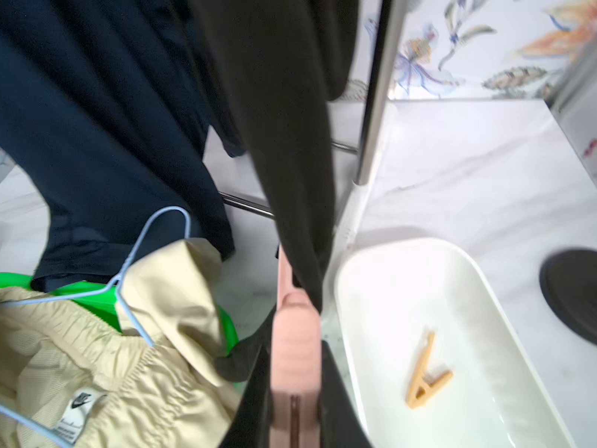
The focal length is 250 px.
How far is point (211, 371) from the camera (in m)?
0.192
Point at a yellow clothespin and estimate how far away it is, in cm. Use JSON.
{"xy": [421, 391], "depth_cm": 27.4}
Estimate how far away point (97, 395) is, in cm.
22.8
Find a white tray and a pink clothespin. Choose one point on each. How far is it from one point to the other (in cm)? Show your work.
White tray: pixel (411, 286), depth ~ 33.4 cm
Pink clothespin: pixel (294, 431), depth ~ 6.7 cm
Offset in the image plane ~ 16.2 cm
Depth offset = 33.4 - 6.7 = 26.7 cm
Straight-line distance = sqrt(offset in the image plane**2 + depth offset**2) = sqrt(16.2**2 + 26.7**2) = 31.2 cm
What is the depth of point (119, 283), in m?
0.256
